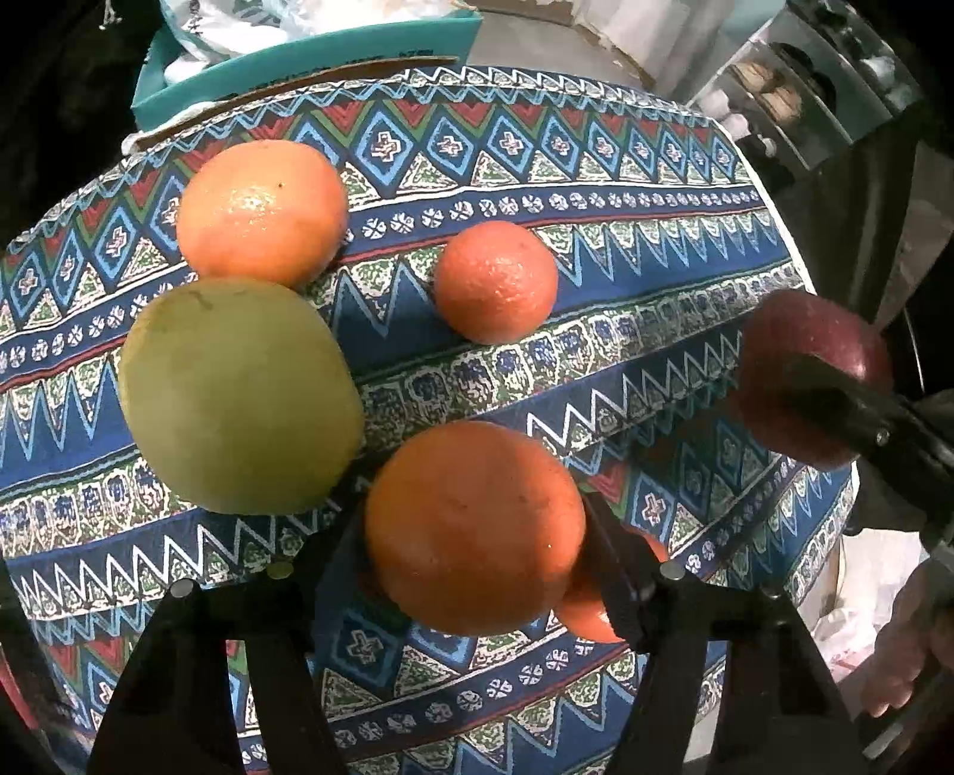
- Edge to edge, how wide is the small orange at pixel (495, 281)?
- Around 4 cm.
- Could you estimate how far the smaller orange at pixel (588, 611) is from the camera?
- Around 10 cm.
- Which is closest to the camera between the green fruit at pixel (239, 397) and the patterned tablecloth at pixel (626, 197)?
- The green fruit.
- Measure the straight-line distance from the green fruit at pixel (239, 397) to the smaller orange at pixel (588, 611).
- Around 12 cm.
